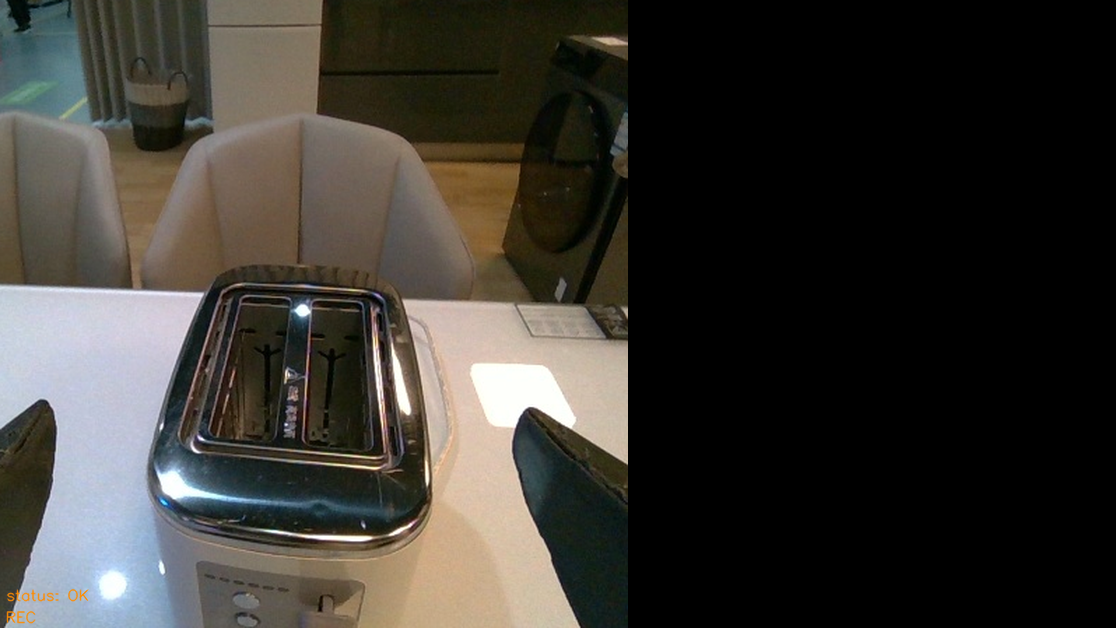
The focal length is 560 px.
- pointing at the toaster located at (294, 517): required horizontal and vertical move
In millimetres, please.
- The move is 19 mm to the right and 153 mm down.
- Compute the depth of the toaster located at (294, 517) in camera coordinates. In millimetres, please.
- That's 265 mm.
